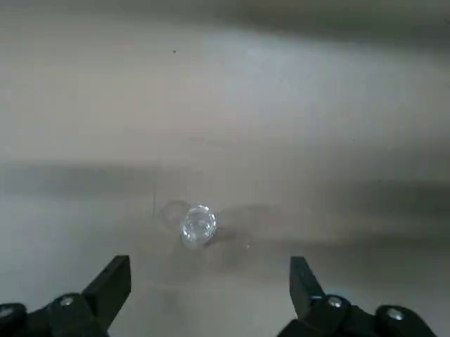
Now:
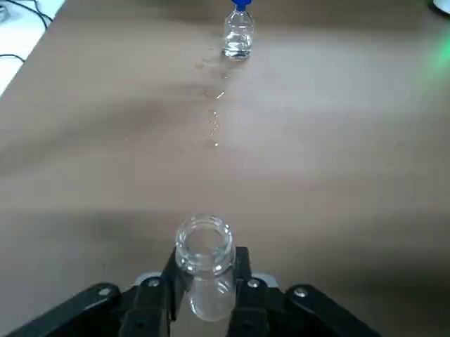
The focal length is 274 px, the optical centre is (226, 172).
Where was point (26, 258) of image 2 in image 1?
out of view
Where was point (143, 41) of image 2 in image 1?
out of view
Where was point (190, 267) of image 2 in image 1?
moved
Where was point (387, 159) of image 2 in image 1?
out of view
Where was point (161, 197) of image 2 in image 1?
out of view
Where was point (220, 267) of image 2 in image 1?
moved
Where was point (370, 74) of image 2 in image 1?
out of view
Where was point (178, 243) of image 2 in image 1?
moved
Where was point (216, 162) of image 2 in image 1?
out of view
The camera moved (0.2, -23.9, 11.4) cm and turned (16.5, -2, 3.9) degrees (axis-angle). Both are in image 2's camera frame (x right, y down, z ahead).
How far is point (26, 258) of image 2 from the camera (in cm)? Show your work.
Match in image 1: out of view, so can't triangulate
Depth ≈ 30.0 cm
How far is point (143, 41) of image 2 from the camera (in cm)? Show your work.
Match in image 1: out of view, so can't triangulate
Depth ≈ 57.1 cm
